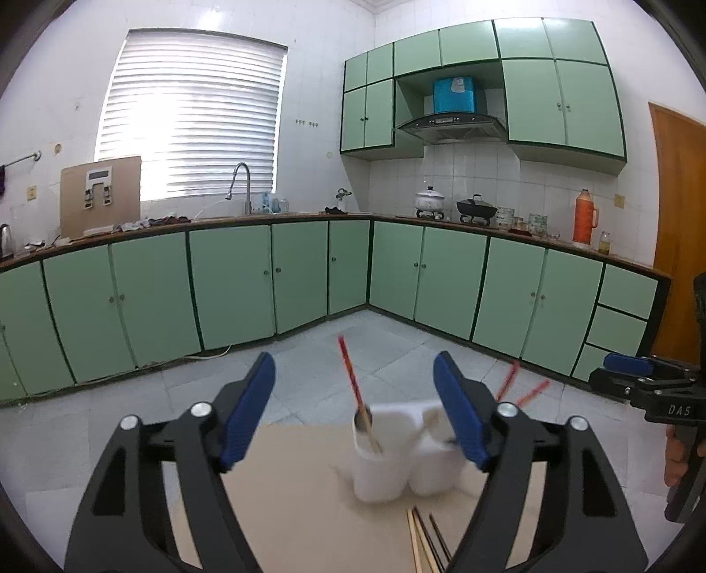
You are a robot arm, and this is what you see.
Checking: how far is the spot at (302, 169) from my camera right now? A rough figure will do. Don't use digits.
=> Seven feet
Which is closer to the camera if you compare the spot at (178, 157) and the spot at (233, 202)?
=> The spot at (178, 157)
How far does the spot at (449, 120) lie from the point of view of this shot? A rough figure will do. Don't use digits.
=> Five feet
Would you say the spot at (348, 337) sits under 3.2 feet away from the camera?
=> No
